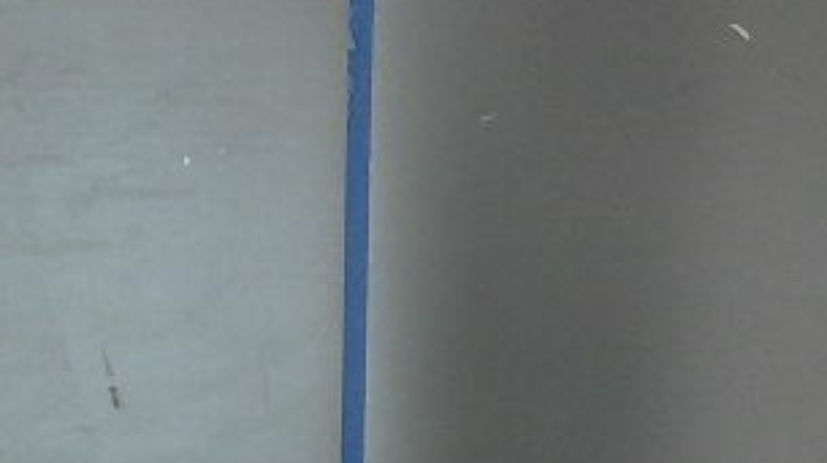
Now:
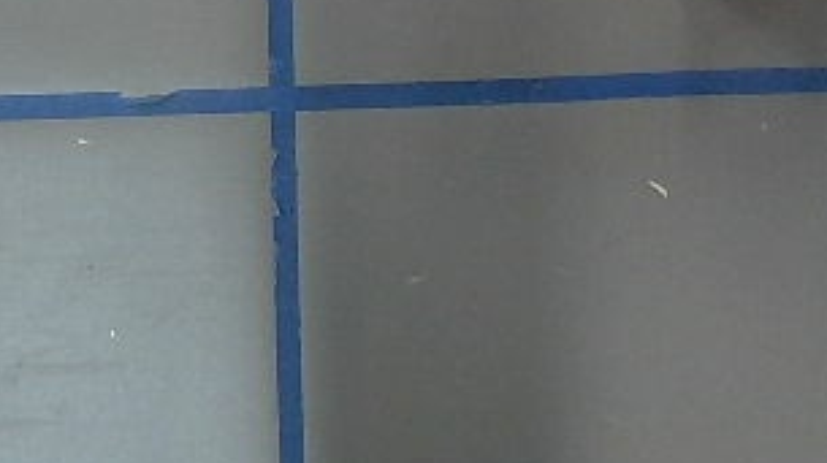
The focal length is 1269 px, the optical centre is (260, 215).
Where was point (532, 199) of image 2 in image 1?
[610, 39]
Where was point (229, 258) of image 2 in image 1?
[303, 89]
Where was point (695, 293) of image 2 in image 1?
[772, 141]
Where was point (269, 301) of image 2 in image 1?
[342, 134]
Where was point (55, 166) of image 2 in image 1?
out of view
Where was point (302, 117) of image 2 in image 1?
out of view
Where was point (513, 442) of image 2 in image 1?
[579, 284]
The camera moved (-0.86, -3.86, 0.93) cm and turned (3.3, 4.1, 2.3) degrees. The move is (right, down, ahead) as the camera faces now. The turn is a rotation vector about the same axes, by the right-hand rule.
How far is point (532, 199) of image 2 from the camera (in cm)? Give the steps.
In image 1: (610, 39)
Lens distortion: small
Corrected for the turn = (610, 39) rotated by (-3.3, -4.1, -2.3) degrees = (506, 104)
Disparity in y = 104 - 199 = -95 px
Pixels from centre = 104 - 215 = -111 px
Depth = (focal length * move down - pixels from centre * move ahead) / disparity = (1269 * (-3.86) - (-111) * 0.93) / (-95) = (-4898.34 - (-103.23)) / (-95) = -4795.11 / (-95) = 50.5 cm
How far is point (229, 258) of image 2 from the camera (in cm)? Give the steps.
In image 1: (303, 89)
Lens distortion: small
Corrected for the turn = (303, 89) rotated by (-3.3, -4.1, -2.3) degrees = (209, 163)
Disparity in y = 163 - 258 = -95 px
Pixels from centre = 163 - 215 = -52 px
Depth = (focal length * move down - pixels from centre * move ahead) / disparity = (1269 * (-3.86) - (-52) * 0.93) / (-95) = (-4898.34 - (-48.36)) / (-95) = -4849.98 / (-95) = 51.1 cm
